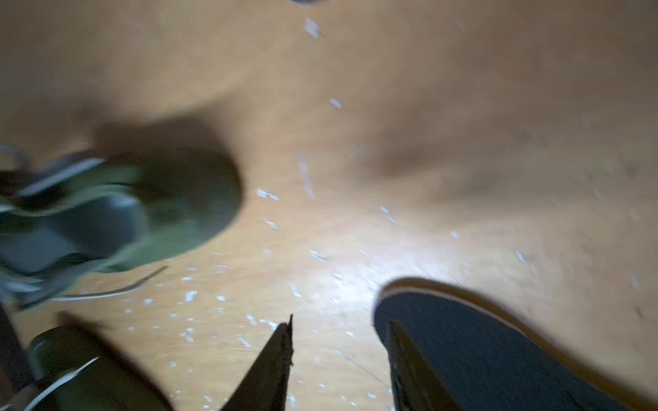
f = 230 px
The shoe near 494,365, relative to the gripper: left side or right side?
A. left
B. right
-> B. right
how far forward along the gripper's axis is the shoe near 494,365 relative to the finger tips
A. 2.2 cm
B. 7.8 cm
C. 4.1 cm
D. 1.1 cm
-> A. 2.2 cm
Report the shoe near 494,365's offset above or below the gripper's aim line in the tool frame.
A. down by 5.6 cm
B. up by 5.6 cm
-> A. down by 5.6 cm
